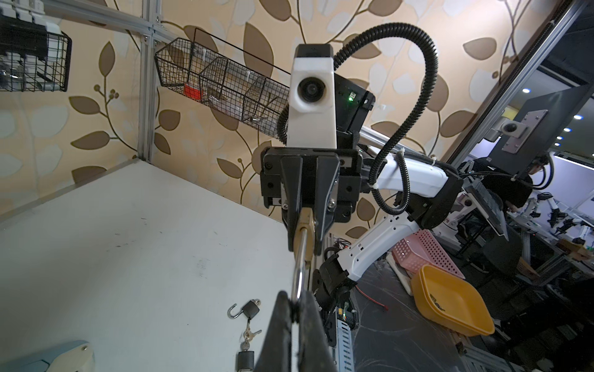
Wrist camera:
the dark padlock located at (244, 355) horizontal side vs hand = left
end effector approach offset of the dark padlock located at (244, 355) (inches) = 6.6
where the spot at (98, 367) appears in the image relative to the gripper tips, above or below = below
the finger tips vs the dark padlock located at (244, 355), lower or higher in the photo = higher
